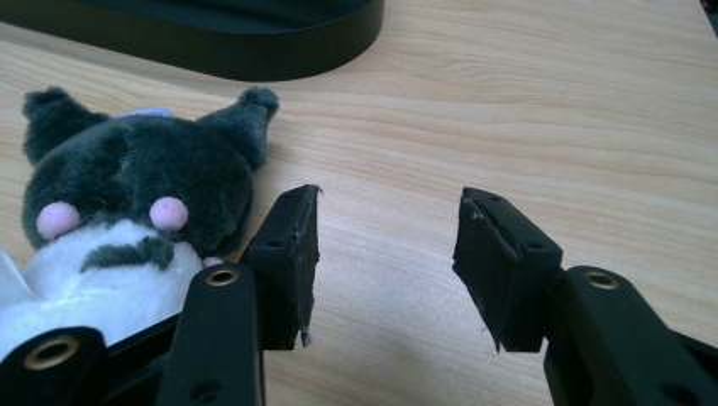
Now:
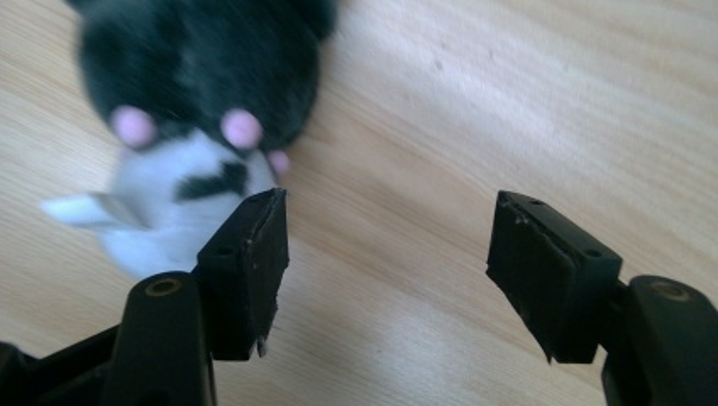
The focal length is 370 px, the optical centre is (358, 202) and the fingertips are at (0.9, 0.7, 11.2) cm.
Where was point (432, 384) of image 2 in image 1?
out of view
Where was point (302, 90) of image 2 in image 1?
[233, 192]
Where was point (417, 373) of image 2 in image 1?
out of view
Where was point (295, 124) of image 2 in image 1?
[231, 226]
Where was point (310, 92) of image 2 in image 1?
[245, 199]
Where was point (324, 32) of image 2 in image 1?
[255, 161]
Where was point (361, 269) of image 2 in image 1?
out of view
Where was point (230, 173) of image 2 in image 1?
[152, 247]
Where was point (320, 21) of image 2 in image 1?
[253, 152]
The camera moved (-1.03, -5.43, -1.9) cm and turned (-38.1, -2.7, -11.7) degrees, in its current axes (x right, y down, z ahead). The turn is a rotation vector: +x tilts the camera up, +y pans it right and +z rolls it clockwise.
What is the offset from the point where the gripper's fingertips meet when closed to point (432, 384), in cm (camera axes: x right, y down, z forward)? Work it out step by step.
Same point in image 1: out of view, so can't triangulate
Depth ≈ 16.1 cm
Right of the camera = (x - centre x) × depth / focal length = (432 - 358) × 16.1 / 370 = 3.2 cm
Down from the camera = (y - centre y) × depth / focal length = (384 - 202) × 16.1 / 370 = 7.9 cm
From the fingertips = (right, down, depth) - fingertips = (3.2, 7.9, 16.1) - (0.9, 0.7, 11.2) = (2.3, 7.2, 4.9) cm
Is that point where the fingertips would close? no
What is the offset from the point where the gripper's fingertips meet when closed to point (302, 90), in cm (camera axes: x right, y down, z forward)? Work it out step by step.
Same point in image 1: (233, 192)
Lens distortion: small
Without the rotation = (233, 192) rotated by (38.1, 2.7, 11.7) degrees = (252, -136)
Parallax in y = -136 - 90 = -226 px
Pixels from centre = -136 - 202 = -338 px
Depth = (focal length × move down - pixels from centre × move ahead) / parallax = (370 × (-5.43) - (-338) × (-1.9)) / (-226) = (-2009.1 - 642.2) / (-226) = -2651.3 / (-226) = 11.7 cm
Right of the camera = (x - centre x) × depth / focal length = (302 - 358) × 11.7 / 370 = -1.8 cm
Down from the camera = (y - centre y) × depth / focal length = (90 - 202) × 11.7 / 370 = -3.5 cm
From the fingertips = (right, down, depth) - fingertips = (-1.8, -3.5, 11.7) - (0.9, 0.7, 11.2) = (-2.7, -4.2, 0.5) cm
Is that point where the fingertips would close? no
